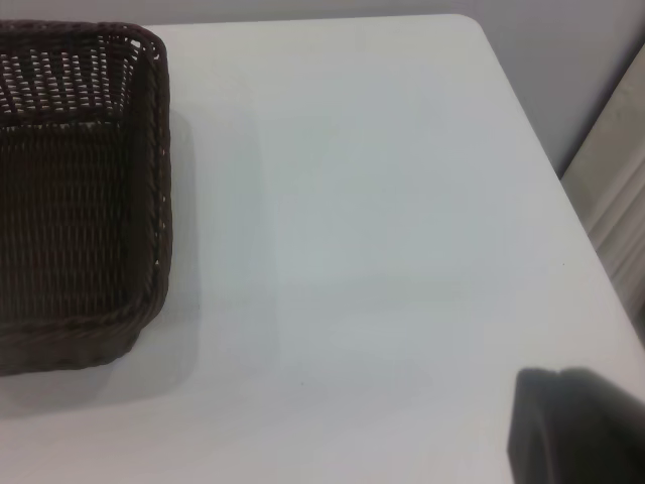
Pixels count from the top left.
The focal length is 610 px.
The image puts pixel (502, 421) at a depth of 0.469 metres.
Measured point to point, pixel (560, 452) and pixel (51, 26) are 0.580 metres apart.
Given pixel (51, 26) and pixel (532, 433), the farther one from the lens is pixel (51, 26).
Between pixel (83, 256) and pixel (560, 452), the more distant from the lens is pixel (83, 256).
